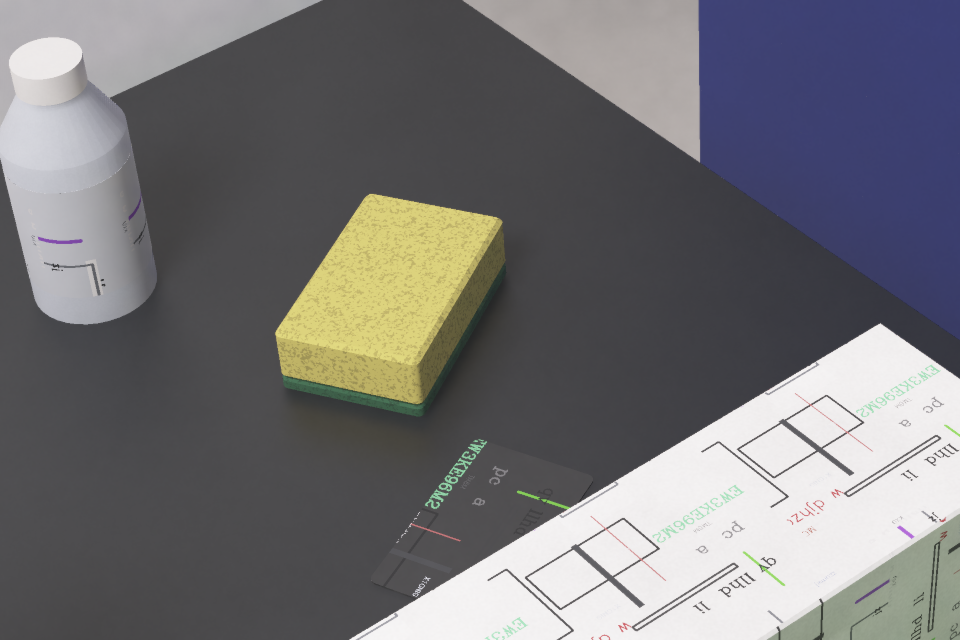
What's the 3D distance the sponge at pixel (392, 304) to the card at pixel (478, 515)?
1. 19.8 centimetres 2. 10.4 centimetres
2. 10.4 centimetres
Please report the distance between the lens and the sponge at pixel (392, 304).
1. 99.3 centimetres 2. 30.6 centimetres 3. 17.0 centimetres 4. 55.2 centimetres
1. 99.3 centimetres
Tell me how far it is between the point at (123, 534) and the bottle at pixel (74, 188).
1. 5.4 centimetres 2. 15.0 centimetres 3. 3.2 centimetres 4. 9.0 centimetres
2. 15.0 centimetres
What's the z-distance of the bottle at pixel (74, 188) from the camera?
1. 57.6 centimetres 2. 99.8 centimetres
2. 99.8 centimetres
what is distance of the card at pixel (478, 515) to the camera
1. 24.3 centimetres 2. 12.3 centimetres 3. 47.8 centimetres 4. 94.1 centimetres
4. 94.1 centimetres
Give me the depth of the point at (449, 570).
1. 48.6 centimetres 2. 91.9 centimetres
2. 91.9 centimetres
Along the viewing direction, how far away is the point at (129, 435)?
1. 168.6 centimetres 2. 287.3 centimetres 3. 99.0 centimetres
3. 99.0 centimetres
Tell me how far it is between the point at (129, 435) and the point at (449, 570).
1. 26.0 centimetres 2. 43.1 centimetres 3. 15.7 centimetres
3. 15.7 centimetres
